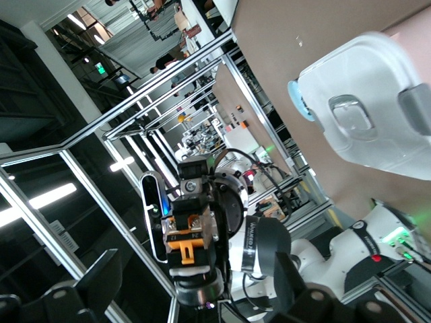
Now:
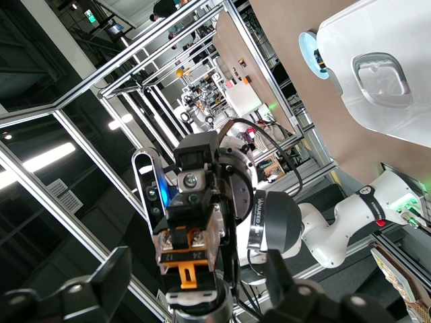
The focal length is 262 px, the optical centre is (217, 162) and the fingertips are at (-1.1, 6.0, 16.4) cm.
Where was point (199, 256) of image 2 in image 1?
[196, 236]
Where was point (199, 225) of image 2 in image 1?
[197, 213]
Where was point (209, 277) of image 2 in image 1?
[203, 254]
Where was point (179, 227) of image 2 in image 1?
[181, 215]
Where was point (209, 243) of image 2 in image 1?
[204, 227]
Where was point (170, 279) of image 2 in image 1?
[173, 257]
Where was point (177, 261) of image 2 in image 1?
[179, 240]
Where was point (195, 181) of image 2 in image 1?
[194, 186]
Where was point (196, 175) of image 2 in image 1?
[195, 182]
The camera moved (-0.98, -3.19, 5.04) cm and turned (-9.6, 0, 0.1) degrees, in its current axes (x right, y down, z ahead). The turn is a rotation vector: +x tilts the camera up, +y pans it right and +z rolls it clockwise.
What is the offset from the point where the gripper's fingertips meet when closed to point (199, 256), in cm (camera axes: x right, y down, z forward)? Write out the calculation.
Match in image 1: (196, 236)
Lens distortion: small
Corrected for the turn = (196, 236) rotated by (9.6, 0, -0.1) degrees = (197, 190)
Parallax in y = 190 - 256 = -66 px
Pixels from centre = 190 - 162 = 28 px
Depth = (focal length * move down - pixels from centre * move ahead) / parallax = (262 * (-3.19) - 28 * 5.04) / (-66) = (-835.78 - 141.12) / (-66) = -976.9 / (-66) = 14.8 cm
Right of the camera = (x - centre x) * depth / focal length = (199 - 217) * 14.8 / 262 = -1.0 cm
Down from the camera = (y - centre y) * depth / focal length = (256 - 162) * 14.8 / 262 = 5.3 cm
Offset = (right, down, depth) - fingertips = (-1.0, 5.3, 14.8) - (-1.1, 6.0, 16.4) = (0.1, -0.7, -1.6) cm
Would the fingertips close on that exact spot? yes
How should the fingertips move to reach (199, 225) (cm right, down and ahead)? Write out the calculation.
Match in image 1: (197, 213)
Lens distortion: small
Corrected for the turn = (197, 213) rotated by (9.6, 0, -0.1) degrees = (197, 169)
Parallax in y = 169 - 225 = -56 px
Pixels from centre = 169 - 162 = 7 px
Depth = (focal length * move down - pixels from centre * move ahead) / parallax = (262 * (-3.19) - 7 * 5.04) / (-56) = (-835.78 - 35.28) / (-56) = -871.06 / (-56) = 15.6 cm
Right of the camera = (x - centre x) * depth / focal length = (199 - 217) * 15.6 / 262 = -1.1 cm
Down from the camera = (y - centre y) * depth / focal length = (225 - 162) * 15.6 / 262 = 3.8 cm
Offset = (right, down, depth) - fingertips = (-1.1, 3.8, 15.6) - (-1.1, 6.0, 16.4) = (0.0, -2.2, -0.8) cm
Would the fingertips close on that exact spot? no
